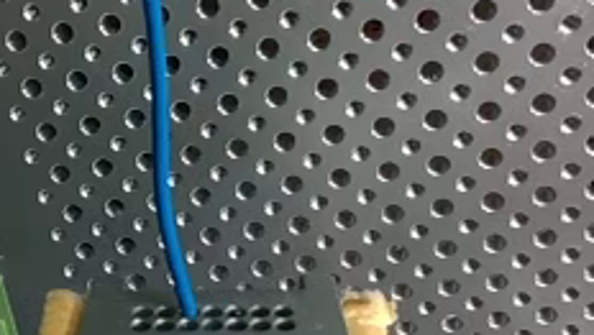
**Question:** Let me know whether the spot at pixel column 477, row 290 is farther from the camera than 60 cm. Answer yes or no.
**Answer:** no

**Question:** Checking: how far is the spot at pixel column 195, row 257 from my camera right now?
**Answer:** 35.1 cm

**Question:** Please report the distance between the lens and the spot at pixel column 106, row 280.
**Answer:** 35.4 cm

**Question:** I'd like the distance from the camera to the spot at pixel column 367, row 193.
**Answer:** 33.5 cm

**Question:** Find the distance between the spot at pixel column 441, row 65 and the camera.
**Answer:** 30.9 cm

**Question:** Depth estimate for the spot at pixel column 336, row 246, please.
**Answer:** 34.3 cm

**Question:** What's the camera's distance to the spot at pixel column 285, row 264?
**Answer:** 34.8 cm

